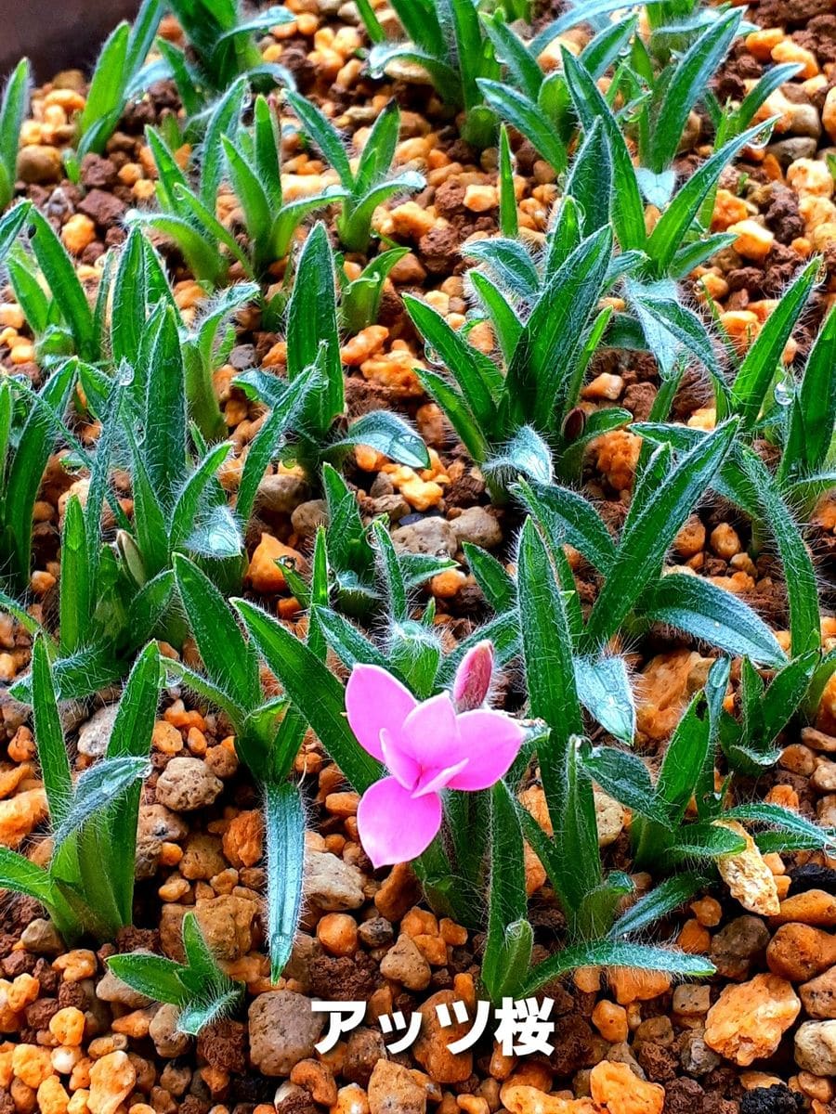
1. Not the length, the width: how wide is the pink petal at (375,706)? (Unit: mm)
roughly 9 mm
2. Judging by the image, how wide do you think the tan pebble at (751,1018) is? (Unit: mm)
roughly 12 mm
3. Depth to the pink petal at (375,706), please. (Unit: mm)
roughly 230 mm
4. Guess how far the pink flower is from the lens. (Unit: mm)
roughly 228 mm
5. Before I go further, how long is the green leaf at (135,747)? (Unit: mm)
roughly 43 mm
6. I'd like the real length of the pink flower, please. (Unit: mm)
roughly 29 mm
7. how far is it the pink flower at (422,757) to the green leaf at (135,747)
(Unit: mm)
roughly 63 mm
